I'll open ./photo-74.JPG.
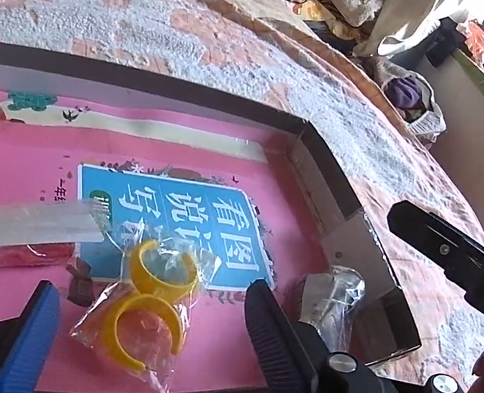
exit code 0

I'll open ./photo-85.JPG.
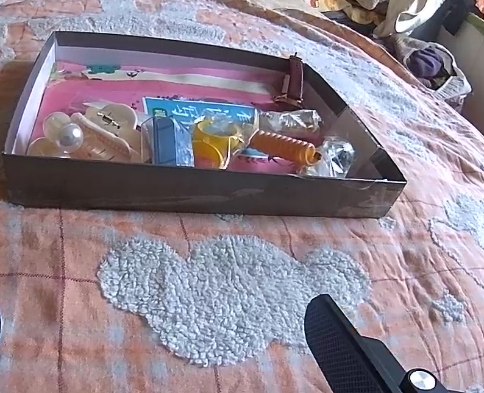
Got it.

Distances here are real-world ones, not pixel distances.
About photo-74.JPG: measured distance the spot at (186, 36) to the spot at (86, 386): 45.0 centimeters
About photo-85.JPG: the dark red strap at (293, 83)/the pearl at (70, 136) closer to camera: the pearl
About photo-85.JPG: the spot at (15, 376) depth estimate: 13.8 centimeters
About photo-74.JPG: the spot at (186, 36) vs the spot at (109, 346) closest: the spot at (109, 346)
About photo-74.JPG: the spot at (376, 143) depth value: 52.5 centimeters
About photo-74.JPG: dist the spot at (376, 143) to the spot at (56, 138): 44.2 centimeters
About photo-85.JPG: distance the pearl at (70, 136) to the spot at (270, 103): 24.9 centimeters
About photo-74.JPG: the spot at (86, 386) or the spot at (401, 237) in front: the spot at (86, 386)
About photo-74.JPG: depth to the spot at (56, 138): 22.4 centimeters
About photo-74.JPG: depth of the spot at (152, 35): 40.1 centimeters
